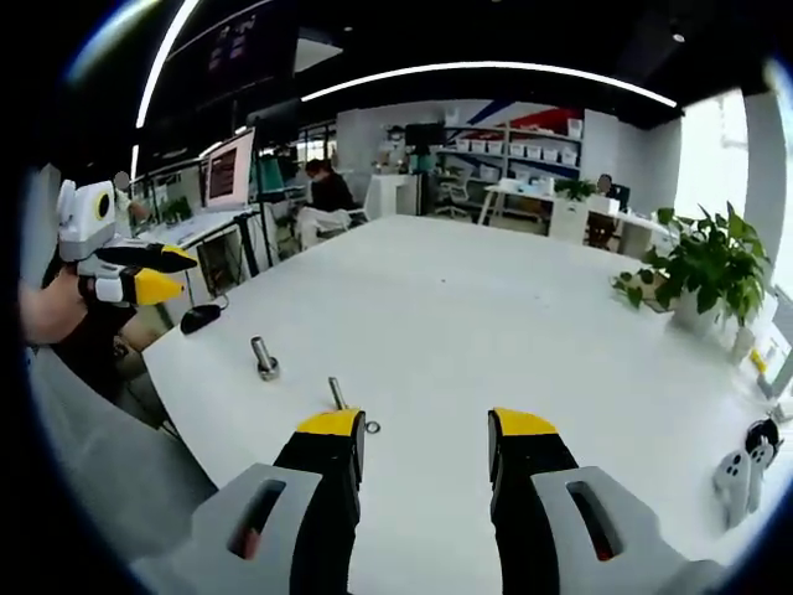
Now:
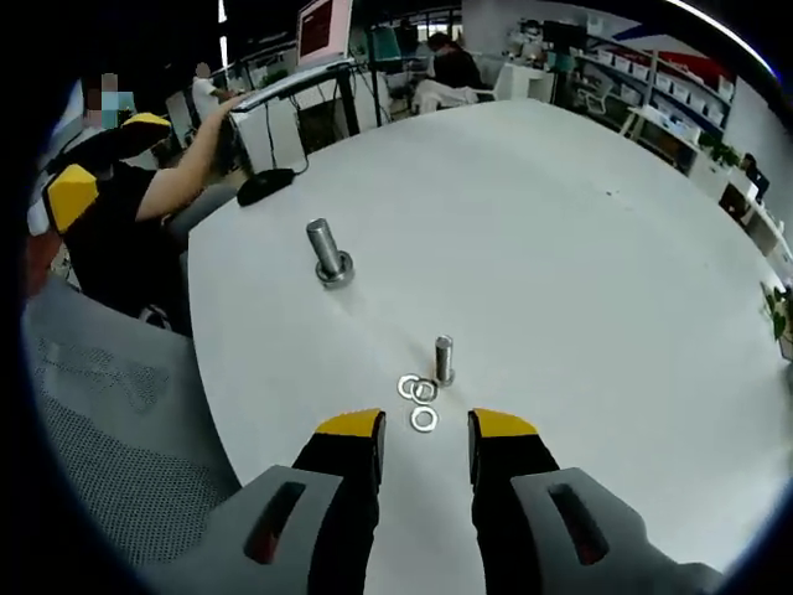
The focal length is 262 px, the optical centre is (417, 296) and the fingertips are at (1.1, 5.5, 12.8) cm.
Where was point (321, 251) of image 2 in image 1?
[260, 355]
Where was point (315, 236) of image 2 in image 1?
[256, 346]
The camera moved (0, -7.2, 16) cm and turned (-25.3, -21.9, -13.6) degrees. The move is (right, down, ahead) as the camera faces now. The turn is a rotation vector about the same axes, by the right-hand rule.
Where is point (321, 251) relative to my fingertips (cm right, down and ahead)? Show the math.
In image 1: (260, 355)
Lens distortion: too large to triangulate
Depth by eye ≈ 20.8 cm
Right of the camera ≈ -8.1 cm
Down from the camera ≈ -3.8 cm
From the fingertips = (right, down, depth) - fingertips = (-8.1, -3.8, 20.8) - (1.1, 5.5, 12.8) = (-9.2, -9.3, 8.0) cm
Between the fingers? no
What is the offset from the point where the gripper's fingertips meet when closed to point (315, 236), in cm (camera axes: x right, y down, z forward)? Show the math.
In image 1: (256, 346)
Lens distortion: too large to triangulate
Depth by eye ≈ 19.4 cm
Right of the camera ≈ -8.1 cm
Down from the camera ≈ -4.8 cm
From the fingertips = (right, down, depth) - fingertips = (-8.1, -4.8, 19.4) - (1.1, 5.5, 12.8) = (-9.2, -10.3, 6.6) cm
Between the fingers? no
